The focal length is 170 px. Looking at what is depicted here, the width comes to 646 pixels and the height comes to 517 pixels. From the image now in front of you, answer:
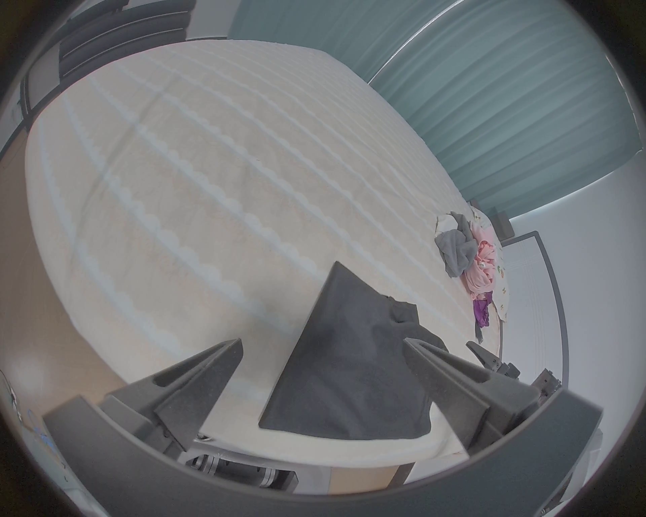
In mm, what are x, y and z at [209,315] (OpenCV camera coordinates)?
(-110, 55, 147)

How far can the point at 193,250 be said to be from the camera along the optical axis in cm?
15.4

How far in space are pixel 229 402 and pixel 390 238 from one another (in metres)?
0.352

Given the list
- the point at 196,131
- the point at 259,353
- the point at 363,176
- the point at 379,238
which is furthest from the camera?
the point at 363,176

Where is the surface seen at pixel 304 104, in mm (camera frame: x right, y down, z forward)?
(-44, -368, 329)

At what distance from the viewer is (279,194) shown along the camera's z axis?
0.226m

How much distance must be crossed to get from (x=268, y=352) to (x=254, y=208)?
167 mm

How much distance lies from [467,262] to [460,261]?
26 mm

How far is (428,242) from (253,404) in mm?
494

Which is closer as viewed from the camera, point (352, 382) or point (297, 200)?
point (352, 382)

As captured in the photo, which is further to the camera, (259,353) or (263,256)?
(263,256)

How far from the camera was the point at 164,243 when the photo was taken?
0.139 meters

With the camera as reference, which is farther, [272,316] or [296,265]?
[296,265]

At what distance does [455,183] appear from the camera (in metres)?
1.270

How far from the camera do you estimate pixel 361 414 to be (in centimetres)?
17.6

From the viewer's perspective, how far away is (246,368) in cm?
14.8

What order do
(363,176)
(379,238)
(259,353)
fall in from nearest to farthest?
1. (259,353)
2. (379,238)
3. (363,176)

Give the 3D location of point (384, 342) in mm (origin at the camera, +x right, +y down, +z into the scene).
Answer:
(88, 120, 227)

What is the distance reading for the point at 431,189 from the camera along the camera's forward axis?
0.578 m

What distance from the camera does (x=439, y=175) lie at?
0.784m

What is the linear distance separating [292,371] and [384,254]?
23.9 cm

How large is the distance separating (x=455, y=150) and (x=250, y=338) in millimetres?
1736

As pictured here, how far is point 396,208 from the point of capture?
1.243ft
